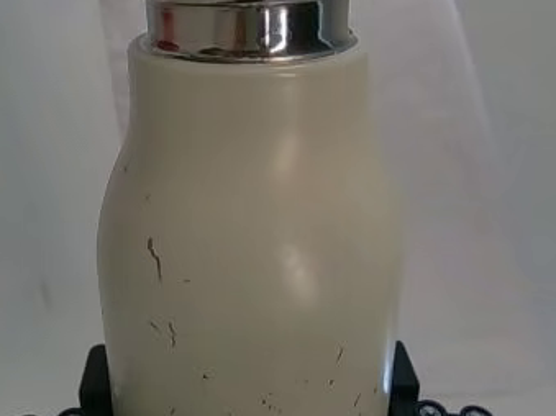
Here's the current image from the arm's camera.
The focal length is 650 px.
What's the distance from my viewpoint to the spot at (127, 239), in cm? I'd say 12.9 cm.
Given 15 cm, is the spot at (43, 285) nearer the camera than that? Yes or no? No.
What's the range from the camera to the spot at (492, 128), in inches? The spot at (492, 128) sits about 22.5 in away.
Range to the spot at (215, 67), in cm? 11.2 cm from the camera.
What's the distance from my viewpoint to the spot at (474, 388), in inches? 21.3 in from the camera.
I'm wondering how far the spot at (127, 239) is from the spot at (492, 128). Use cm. 49.7 cm or so.
